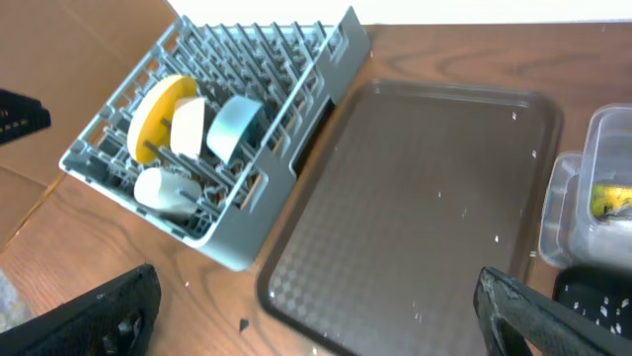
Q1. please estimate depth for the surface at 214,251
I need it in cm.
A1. 42.7

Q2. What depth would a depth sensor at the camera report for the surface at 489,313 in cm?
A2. 8.6

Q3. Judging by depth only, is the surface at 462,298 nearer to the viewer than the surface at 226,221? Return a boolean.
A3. true

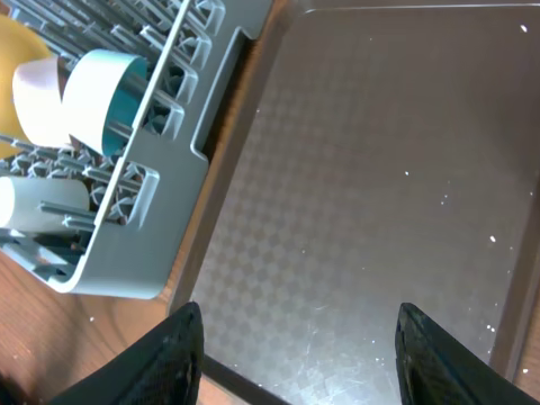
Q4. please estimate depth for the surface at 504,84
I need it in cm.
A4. 27.7

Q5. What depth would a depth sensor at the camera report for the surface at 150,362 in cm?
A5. 7.1

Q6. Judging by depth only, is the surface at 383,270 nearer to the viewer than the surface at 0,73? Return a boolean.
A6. true

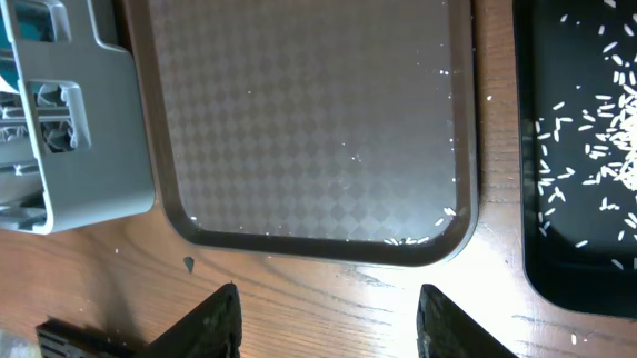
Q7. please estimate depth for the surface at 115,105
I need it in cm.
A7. 35.9

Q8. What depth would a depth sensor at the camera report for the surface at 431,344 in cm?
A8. 8.5

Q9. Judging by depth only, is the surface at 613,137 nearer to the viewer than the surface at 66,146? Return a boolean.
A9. true

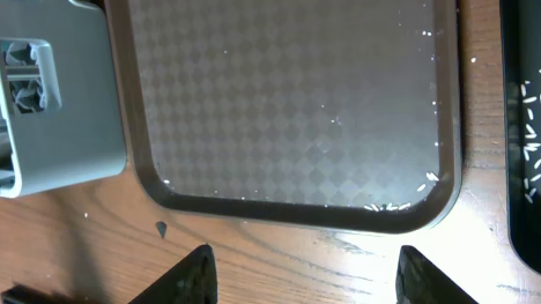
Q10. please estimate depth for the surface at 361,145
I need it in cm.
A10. 26.2

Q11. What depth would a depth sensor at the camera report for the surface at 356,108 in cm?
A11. 25.9

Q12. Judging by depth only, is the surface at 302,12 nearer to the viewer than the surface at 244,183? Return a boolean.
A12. true

